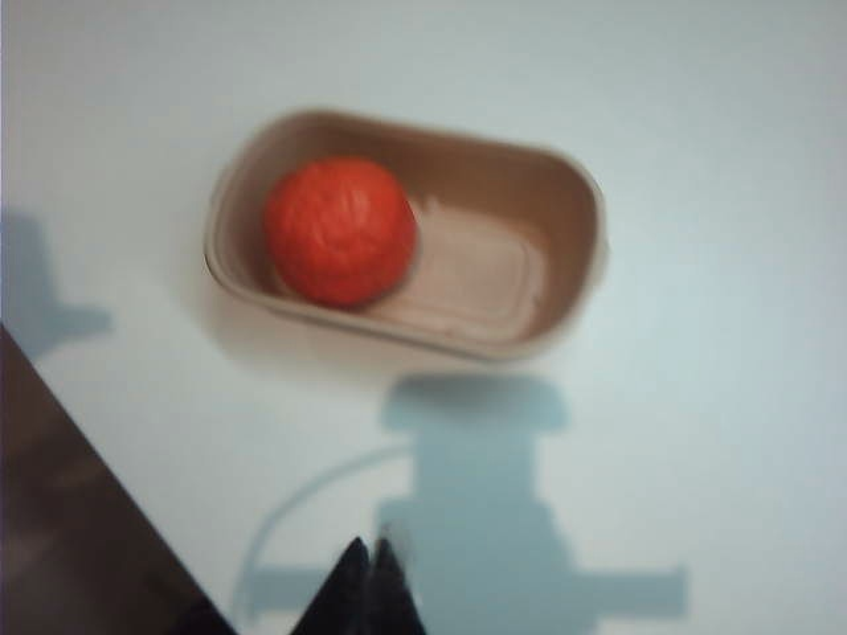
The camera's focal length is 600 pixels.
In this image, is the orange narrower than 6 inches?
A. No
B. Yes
B. Yes

